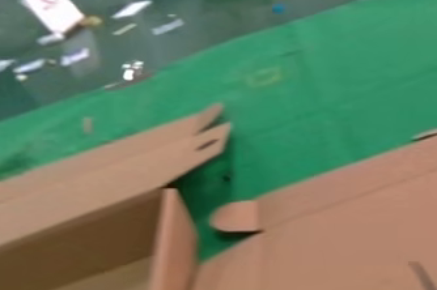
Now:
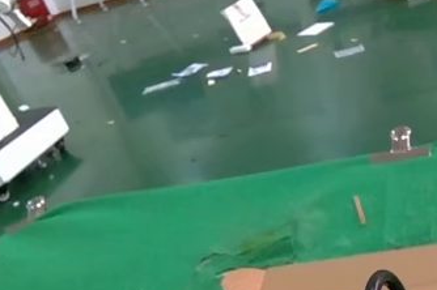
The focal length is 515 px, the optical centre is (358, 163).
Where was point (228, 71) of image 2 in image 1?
[39, 63]
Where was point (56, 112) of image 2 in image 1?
out of view
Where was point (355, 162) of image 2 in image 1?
[92, 94]
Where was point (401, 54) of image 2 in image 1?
[220, 23]
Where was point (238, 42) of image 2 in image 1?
[47, 32]
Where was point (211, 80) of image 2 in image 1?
[21, 75]
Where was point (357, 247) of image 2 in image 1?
[79, 149]
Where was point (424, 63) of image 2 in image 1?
[242, 29]
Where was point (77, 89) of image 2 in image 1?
out of view
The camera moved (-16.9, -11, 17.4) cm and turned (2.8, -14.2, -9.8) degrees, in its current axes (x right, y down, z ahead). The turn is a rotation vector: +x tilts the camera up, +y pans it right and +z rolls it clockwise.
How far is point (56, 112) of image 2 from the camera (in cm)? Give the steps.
Same point in image 1: out of view, so can't triangulate
Depth by eye ≈ 279.7 cm
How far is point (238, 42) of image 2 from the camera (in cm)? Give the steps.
Same point in image 1: (47, 32)
Lens distortion: too large to triangulate
Depth by eye ≈ 424.3 cm
